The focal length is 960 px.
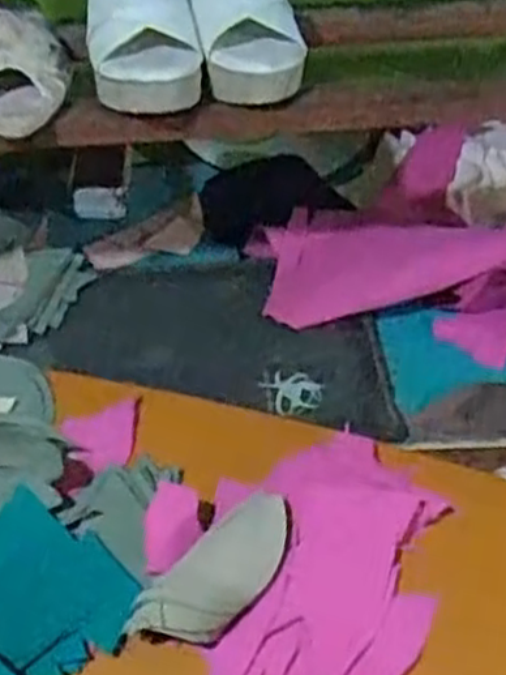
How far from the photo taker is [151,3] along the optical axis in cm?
75.5

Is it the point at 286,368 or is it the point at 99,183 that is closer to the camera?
the point at 286,368

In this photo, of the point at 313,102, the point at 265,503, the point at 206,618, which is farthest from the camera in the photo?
the point at 313,102

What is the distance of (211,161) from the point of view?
1156mm

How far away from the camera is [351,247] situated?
0.983 m

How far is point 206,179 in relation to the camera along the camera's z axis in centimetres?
117.4

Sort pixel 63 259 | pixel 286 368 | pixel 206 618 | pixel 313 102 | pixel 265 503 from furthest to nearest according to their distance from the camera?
pixel 63 259
pixel 286 368
pixel 313 102
pixel 265 503
pixel 206 618

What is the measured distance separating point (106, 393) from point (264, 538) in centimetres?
21.0

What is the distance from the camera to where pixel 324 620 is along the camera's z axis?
1.910 ft

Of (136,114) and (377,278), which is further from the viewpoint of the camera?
(377,278)

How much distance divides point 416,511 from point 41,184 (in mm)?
652

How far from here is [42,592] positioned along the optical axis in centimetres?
58.2

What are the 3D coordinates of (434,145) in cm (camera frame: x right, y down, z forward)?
(21.4, -22.7, 116.0)

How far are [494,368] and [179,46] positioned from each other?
41.7 cm

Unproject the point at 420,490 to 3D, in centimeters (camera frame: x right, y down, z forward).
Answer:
(11.1, 10.1, 64.7)

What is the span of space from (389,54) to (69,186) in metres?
0.385

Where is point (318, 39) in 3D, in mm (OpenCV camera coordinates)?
(65, -297, 970)

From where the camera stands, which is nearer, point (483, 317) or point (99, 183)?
point (483, 317)

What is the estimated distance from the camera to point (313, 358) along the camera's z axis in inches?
36.82

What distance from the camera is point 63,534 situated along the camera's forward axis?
2.018ft

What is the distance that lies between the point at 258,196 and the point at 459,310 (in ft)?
1.101

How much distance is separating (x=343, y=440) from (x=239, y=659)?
18.5 centimetres

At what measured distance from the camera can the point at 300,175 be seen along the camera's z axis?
3.786 ft
